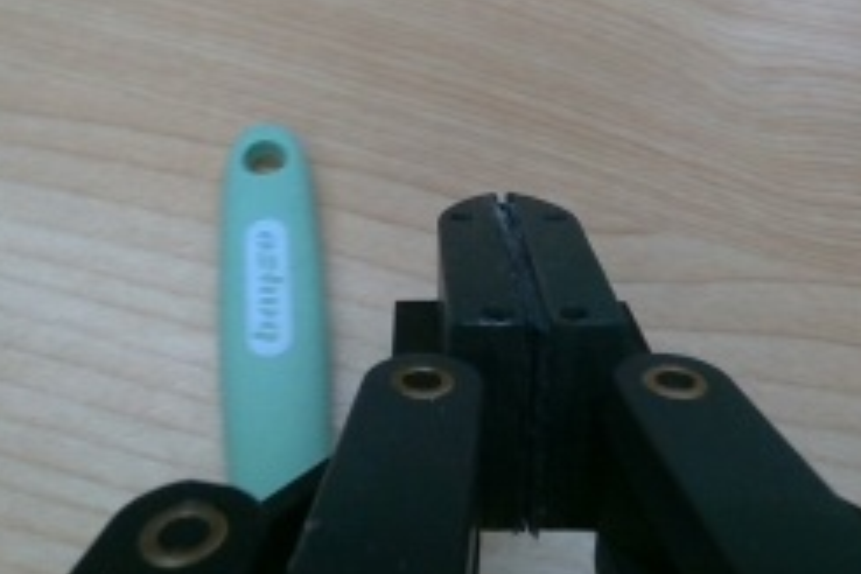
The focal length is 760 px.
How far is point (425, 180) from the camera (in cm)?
14.7
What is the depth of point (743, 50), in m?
0.170
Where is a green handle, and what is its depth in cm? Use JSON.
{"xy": [274, 344], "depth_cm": 12.1}
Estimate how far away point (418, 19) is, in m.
0.168
